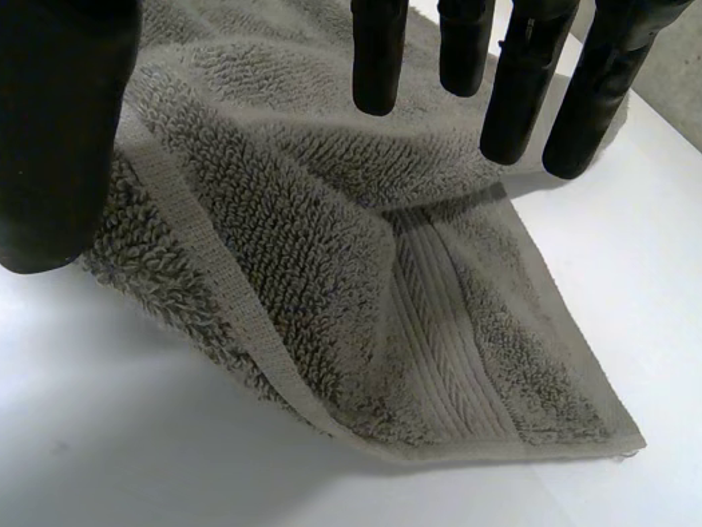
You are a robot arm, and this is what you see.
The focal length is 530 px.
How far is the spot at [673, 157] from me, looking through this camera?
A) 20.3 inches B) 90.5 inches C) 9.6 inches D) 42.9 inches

A

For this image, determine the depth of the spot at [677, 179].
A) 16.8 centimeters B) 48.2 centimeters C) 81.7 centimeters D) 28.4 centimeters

B

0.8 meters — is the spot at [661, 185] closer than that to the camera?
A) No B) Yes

B

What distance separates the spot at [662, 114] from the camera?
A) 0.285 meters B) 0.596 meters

B

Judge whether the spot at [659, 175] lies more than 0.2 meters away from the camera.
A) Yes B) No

A

